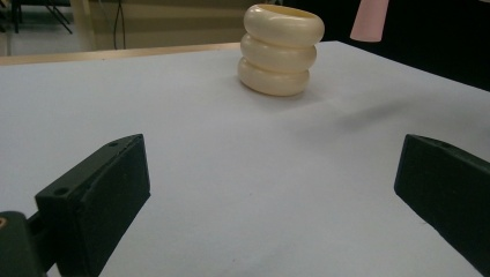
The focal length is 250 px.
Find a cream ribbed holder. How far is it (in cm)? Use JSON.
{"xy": [284, 29], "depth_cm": 28.6}
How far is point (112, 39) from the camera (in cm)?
136.5
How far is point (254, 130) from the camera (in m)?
0.262
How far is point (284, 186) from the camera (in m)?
0.202
